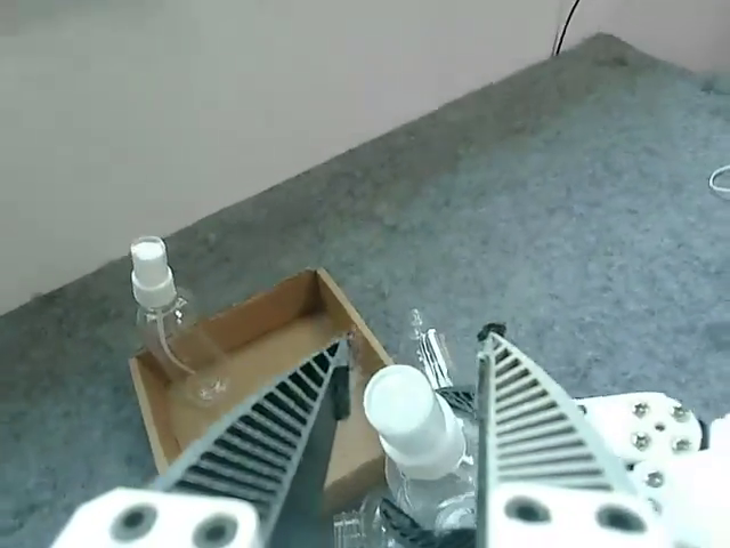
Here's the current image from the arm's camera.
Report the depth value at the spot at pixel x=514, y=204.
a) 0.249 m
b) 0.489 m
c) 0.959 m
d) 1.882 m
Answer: b) 0.489 m
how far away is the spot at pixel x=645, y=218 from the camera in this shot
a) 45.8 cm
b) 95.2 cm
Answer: a) 45.8 cm
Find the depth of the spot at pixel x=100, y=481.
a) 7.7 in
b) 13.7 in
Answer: b) 13.7 in
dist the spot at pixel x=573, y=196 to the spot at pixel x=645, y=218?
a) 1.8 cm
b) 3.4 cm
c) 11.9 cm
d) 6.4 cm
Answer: d) 6.4 cm
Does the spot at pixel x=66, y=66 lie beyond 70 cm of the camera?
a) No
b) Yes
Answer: a) No
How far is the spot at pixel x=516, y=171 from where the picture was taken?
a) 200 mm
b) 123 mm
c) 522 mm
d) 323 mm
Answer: c) 522 mm
